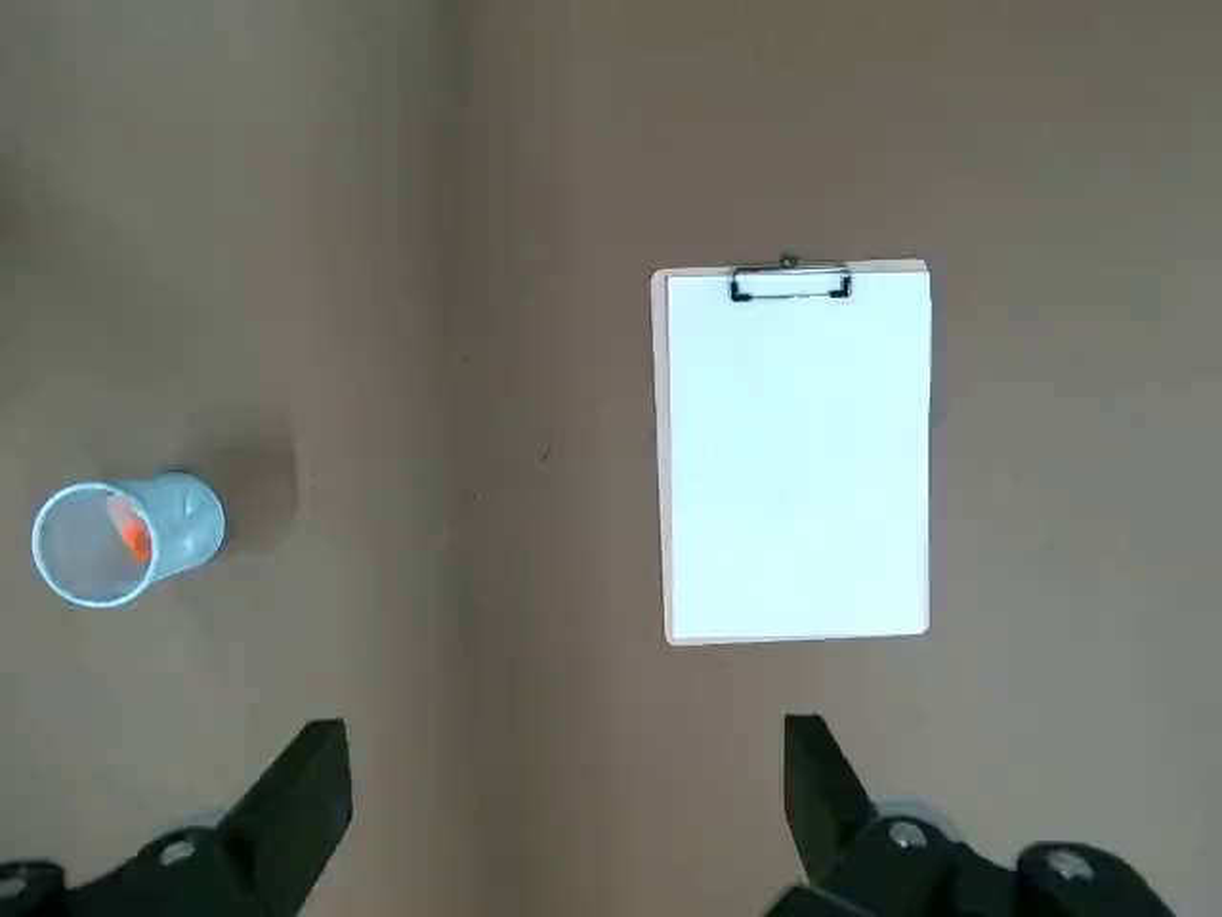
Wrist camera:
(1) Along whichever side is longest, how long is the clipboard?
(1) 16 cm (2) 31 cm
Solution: (2) 31 cm
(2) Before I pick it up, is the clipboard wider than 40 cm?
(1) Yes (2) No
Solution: (2) No
